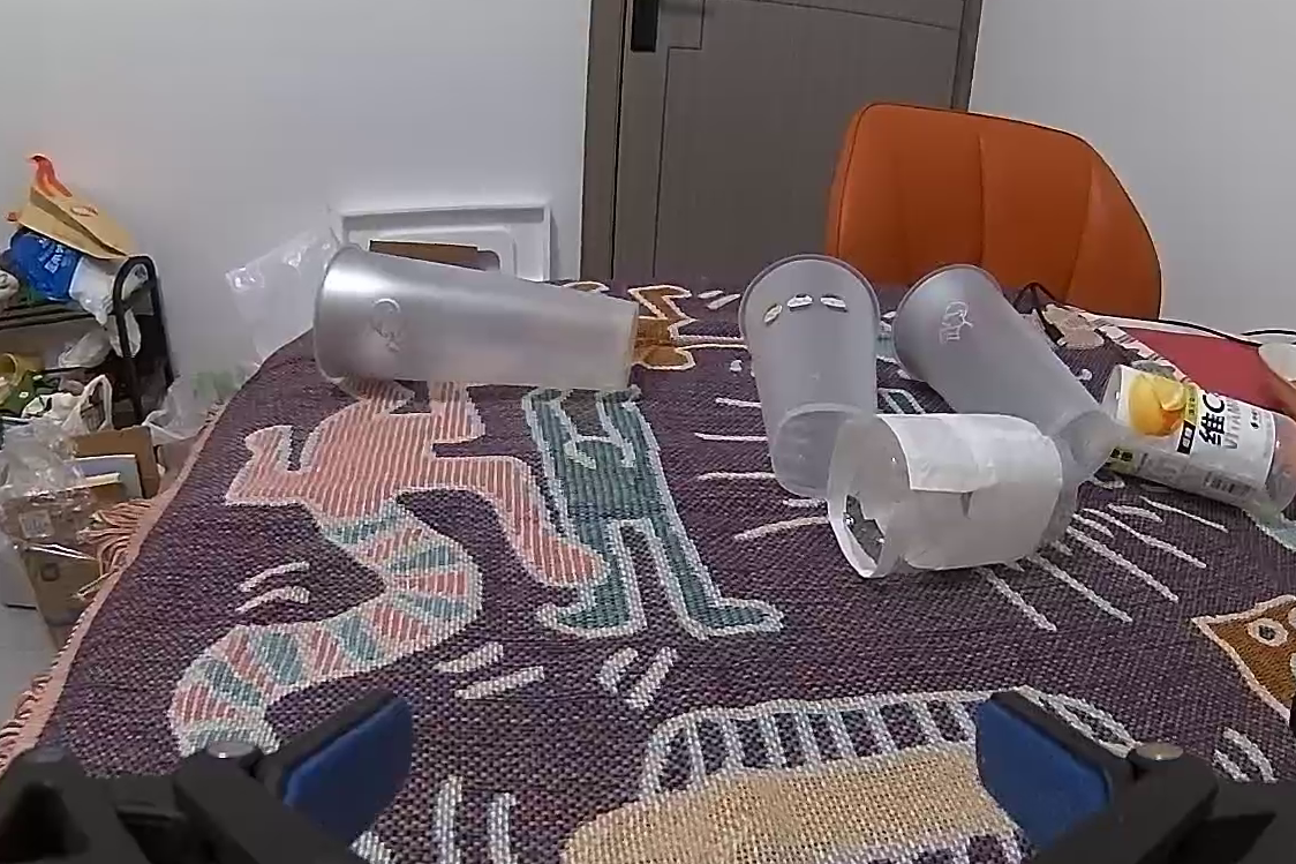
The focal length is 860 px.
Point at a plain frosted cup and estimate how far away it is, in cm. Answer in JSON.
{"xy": [390, 315], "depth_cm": 45.6}
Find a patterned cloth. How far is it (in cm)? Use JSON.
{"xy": [678, 721], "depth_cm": 28.5}
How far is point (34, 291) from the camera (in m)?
1.37
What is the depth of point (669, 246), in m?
1.86
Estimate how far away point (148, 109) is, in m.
1.43
